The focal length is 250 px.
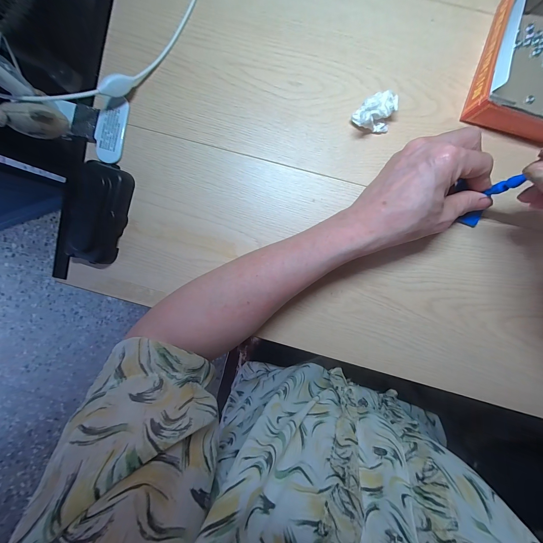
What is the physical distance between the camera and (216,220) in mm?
285

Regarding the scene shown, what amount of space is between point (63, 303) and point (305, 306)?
1199mm

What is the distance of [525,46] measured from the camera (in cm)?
25.2

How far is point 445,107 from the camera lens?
0.260 metres

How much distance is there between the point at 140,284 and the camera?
29.4 centimetres

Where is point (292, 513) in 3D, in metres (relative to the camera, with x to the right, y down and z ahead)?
(0.014, 0.162, 0.167)

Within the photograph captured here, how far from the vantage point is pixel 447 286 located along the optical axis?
27.4cm

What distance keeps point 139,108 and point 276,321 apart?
0.288 metres

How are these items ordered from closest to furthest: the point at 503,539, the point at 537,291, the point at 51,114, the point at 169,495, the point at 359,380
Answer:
1. the point at 169,495
2. the point at 503,539
3. the point at 51,114
4. the point at 537,291
5. the point at 359,380

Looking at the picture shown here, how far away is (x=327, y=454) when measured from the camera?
207 millimetres

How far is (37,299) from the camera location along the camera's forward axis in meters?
1.055

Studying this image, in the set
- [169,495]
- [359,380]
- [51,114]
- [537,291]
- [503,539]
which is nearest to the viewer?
[169,495]

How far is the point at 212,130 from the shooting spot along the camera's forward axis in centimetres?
27.7

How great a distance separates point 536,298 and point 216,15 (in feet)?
1.525

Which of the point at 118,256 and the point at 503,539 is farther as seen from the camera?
the point at 118,256

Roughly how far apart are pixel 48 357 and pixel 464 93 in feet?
4.778

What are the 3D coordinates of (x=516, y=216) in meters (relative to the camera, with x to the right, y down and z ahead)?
(0.255, -0.057, 0.259)

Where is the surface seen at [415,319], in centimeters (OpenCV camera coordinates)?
(16.1, 5.4, 27.8)

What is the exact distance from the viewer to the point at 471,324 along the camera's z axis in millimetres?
277

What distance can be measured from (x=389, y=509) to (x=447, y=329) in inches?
7.15

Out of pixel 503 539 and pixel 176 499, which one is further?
pixel 503 539

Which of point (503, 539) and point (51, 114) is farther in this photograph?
point (51, 114)

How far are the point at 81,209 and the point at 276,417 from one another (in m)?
0.294
